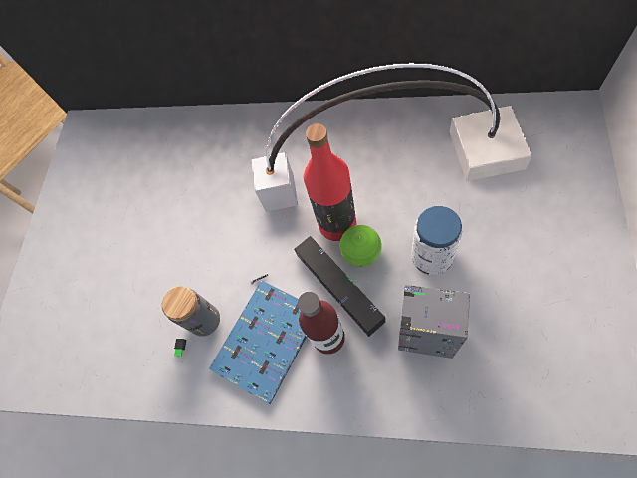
Operator: How far apart are the bottle located at column 320, row 324 and the jar located at column 436, row 240 in real space, point to point (meters)? Tell me briefly.
Robot: Best guess: 0.227 metres.
Operator: How far does the surface at column 109, row 404 lie from the point of view of this shot (meters)? Tell me briefly.
Robot: Close to 0.851 metres.
Operator: What's the range from the camera to the jar located at column 436, row 240 (meters)? Tell me briefly.
Robot: Roughly 0.741 metres from the viewpoint.
Operator: The surface at column 292, row 128 and the box located at column 433, row 321: which one is nearer to the camera? Answer in a sentence.
Robot: The box located at column 433, row 321 is closest.
Operator: How long would a straight line from the box located at column 433, row 321 to the surface at column 109, row 404 be (meters)? Answer in a sentence.
Robot: That's roughly 0.603 metres.
Operator: how far is the surface at column 292, row 128 from the surface at column 483, row 114 in real life
Give it in meters. Tell me briefly.
Robot: Just about 0.390 metres.
Operator: Is the bottle located at column 320, row 324 nearer the camera than the surface at column 466, row 129, or is it the reverse? Answer in a sentence.
Robot: It's the bottle located at column 320, row 324.
Operator: Please report the distance between the lens and the surface at column 294, row 218. Give it in meters. Tell me briefly.
Robot: 0.951 metres, roughly.
